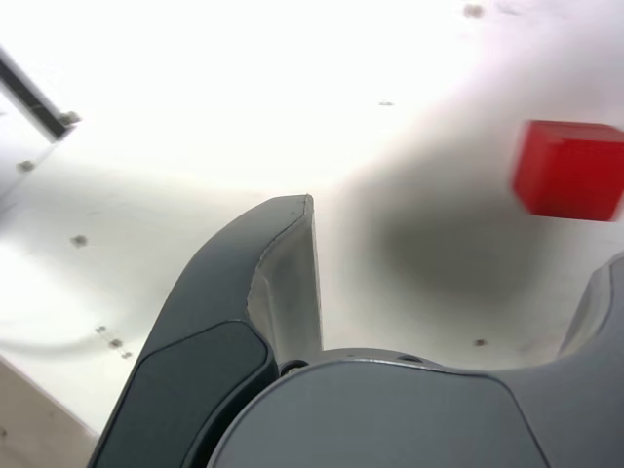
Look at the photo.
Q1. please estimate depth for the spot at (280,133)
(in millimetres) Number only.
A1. 237

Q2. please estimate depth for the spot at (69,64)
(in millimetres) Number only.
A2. 240

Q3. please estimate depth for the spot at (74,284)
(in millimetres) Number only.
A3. 340

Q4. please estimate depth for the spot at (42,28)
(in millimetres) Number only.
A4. 232

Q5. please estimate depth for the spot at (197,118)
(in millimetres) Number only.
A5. 242

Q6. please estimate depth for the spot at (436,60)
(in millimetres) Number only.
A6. 202

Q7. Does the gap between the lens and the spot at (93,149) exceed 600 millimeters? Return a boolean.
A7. false

